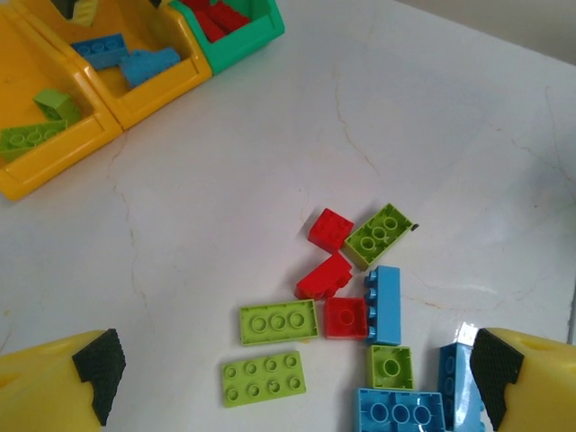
Query: What two moves in the plane at right angles to the fingers would put the TCP in line with the green container at (227, 51) in inches?
Result: 3 in left, 3 in up
Query: What two moves in the plane at right angles to the fingers would put the TCP in line with the small lime green brick at (389, 362) in inches?
Result: 3 in right, 6 in down
Query: In a straight line, how far is the red square at (345, 314) from the fingertips in inches?
Result: about 8 in
Query: How big is the sideways gap from the hand to the light blue brick at (382, 281), and which way in inches?
Result: 3 in right
Query: Would moving the gripper 40 in in its pointing direction leave it still before the green container at (227, 51)? Yes or no?
Result: no
Query: How far does the camera sit from the small lime green brick at (389, 362) in inches?
Result: about 11 in
